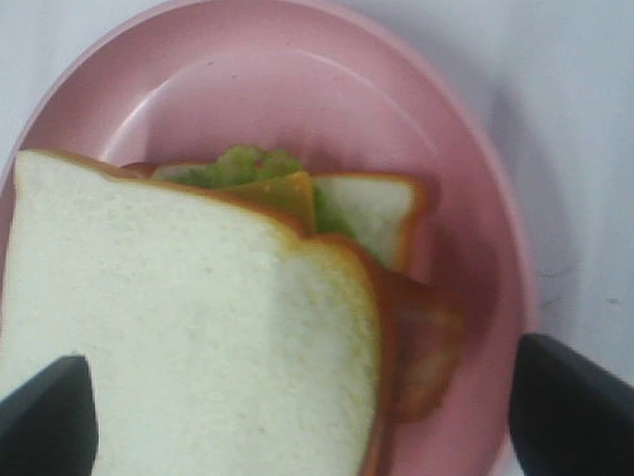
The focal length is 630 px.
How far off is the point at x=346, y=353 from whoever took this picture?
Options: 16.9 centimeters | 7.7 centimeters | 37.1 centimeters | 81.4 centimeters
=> 16.9 centimeters
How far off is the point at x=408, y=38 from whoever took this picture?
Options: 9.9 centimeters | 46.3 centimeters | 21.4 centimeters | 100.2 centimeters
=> 21.4 centimeters
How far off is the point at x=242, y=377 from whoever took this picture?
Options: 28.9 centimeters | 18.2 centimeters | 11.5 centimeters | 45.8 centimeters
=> 18.2 centimeters
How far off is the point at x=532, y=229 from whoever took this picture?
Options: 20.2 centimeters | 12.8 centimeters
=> 20.2 centimeters
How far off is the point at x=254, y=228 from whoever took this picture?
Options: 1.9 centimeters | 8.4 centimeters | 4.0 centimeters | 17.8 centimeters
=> 17.8 centimeters
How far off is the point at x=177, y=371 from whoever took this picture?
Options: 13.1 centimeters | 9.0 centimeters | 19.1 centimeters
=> 19.1 centimeters
